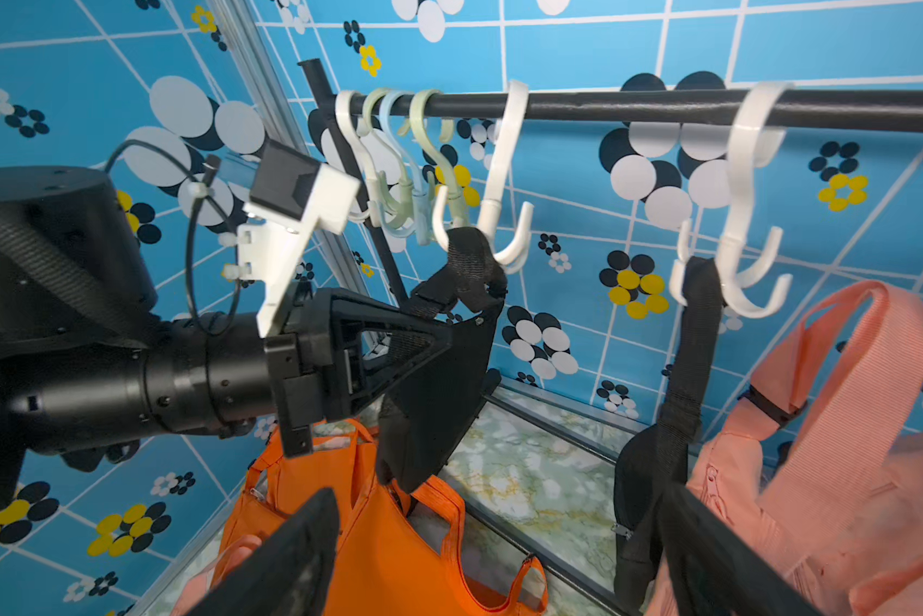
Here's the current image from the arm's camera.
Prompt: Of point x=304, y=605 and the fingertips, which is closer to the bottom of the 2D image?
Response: point x=304, y=605

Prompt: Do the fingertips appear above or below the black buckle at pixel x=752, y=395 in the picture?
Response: below

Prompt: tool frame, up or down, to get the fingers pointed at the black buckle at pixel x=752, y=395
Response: down

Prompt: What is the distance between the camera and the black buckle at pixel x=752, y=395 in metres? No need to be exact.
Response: 0.37 metres

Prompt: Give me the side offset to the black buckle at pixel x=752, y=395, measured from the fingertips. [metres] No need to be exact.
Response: right by 0.26 metres

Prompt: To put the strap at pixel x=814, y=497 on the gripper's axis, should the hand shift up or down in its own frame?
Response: down

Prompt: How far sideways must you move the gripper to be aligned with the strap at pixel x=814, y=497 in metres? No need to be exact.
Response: right by 0.19 metres

